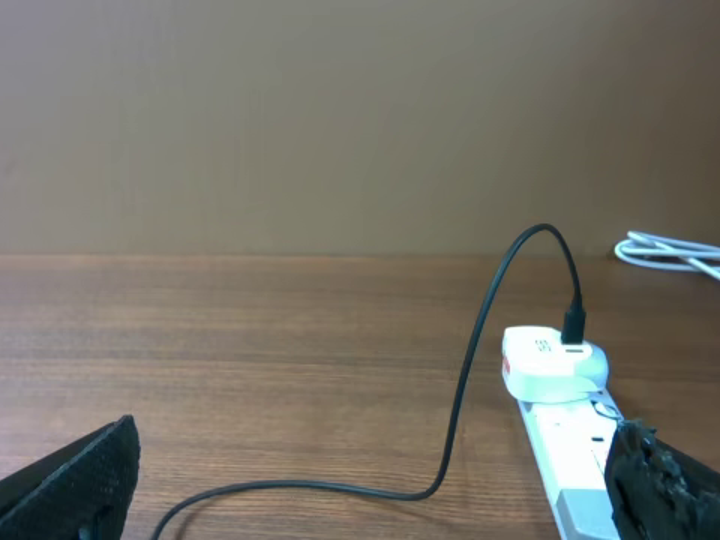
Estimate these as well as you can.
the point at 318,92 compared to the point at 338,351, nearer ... the point at 338,351
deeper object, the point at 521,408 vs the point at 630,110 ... the point at 630,110
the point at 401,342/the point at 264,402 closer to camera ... the point at 264,402
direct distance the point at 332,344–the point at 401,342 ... 6.4 cm
